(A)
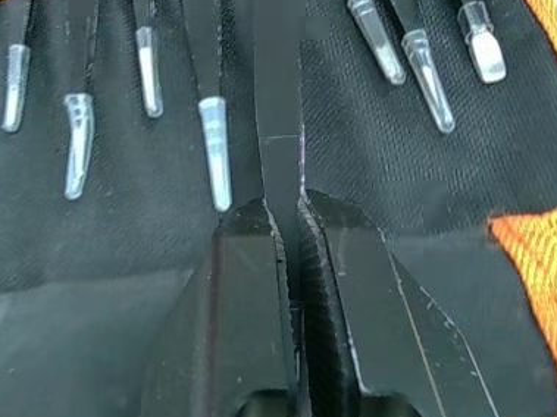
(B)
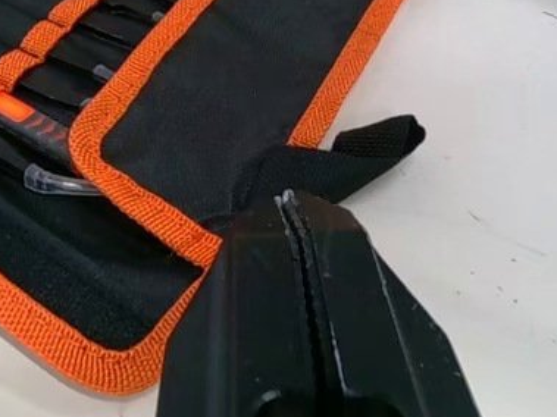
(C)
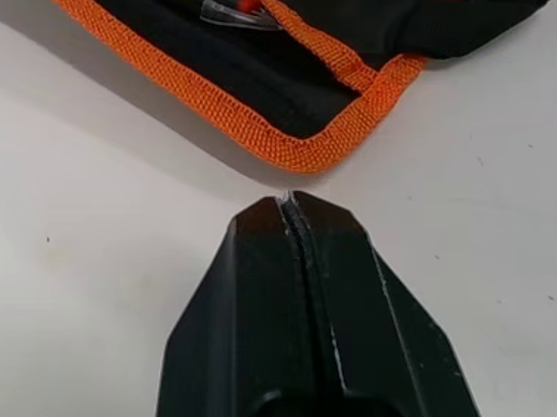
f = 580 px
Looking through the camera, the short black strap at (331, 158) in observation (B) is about 0.166m away.
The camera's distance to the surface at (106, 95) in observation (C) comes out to 0.174m.
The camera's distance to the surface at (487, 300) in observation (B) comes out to 0.158m.
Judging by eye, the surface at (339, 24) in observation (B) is 0.199m from the camera.
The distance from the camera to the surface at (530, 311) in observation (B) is 0.158m.
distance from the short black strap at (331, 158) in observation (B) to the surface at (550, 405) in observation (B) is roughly 0.081m
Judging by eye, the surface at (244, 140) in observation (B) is 0.168m from the camera.
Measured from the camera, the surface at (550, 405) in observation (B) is 0.145m away.
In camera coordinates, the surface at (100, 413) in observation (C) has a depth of 0.126m.
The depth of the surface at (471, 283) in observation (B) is 0.160m.
